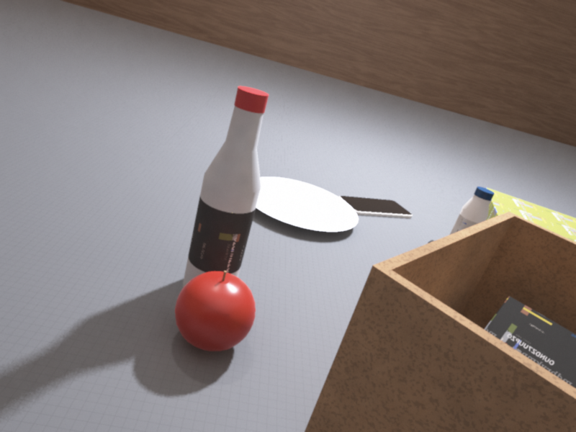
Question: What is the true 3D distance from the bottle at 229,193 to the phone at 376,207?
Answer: 53 cm

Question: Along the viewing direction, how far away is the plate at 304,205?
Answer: 79 cm

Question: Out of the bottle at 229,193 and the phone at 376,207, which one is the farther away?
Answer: the phone

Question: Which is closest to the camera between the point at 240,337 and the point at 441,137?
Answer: the point at 240,337

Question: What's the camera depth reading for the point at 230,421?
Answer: 34 cm

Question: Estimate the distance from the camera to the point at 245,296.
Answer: 39 cm

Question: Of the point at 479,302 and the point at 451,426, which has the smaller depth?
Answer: the point at 451,426

